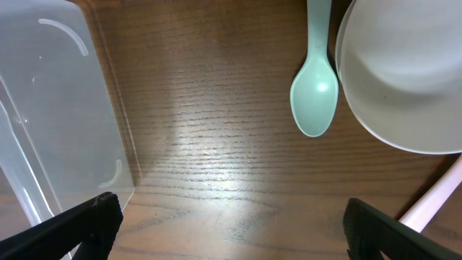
What direction, left or right, puts the gripper in line with the mint-green spoon at pixel column 315, row 93? -> Right.
Measure the sideways offset of the container at pixel column 44, row 101 from the jaws. A rough figure will do. -> Left by 15 centimetres.
Calculate the gripper-frame translation, excluding approach, that aligns the gripper with the white bowl at pixel column 404, row 73. A rough figure will do. -> Right by 12 centimetres; up by 4 centimetres.
Using the camera on my hand, how far up or down is the container at pixel column 44, row 101 from where I point? A rough figure will do. -> Up by 1 centimetre.
